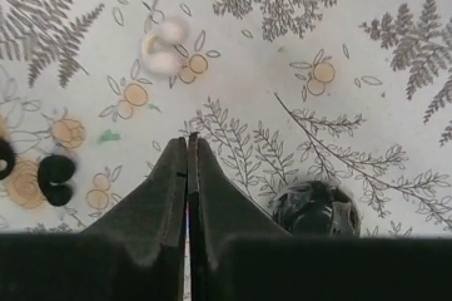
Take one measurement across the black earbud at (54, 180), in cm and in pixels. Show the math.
Actual span ≈ 2.6 cm
Endpoints: (52, 203), (58, 156)
Apparent span = √((58 - 52)² + (203 - 156)²) = 47 px
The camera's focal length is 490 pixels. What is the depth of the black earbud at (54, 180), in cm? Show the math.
Depth = focal length · actual span / apparent span = 490 · 2.6 / 47 = 27.1 cm
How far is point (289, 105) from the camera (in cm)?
23.8
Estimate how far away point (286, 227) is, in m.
0.219
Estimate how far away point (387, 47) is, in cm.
22.6
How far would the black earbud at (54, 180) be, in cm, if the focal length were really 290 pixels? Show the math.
Depth = focal length · actual span / apparent span = 290 · 2.6 / 47 = 16.0 cm
